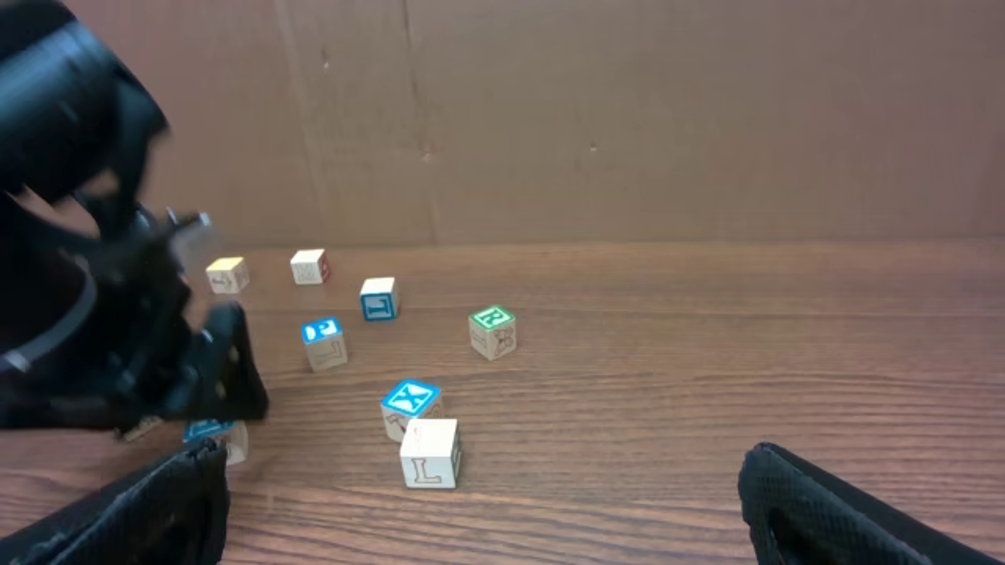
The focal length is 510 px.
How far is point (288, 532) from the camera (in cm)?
28.8
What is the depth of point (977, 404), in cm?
33.8
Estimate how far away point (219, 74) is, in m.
0.59
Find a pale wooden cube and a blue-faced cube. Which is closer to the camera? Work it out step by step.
Pale wooden cube: pixel (431, 446), depth ≈ 29.9 cm
Blue-faced cube: pixel (413, 400), depth ≈ 33.4 cm
Compare the depths: 29.9 < 33.4
Closer: pale wooden cube
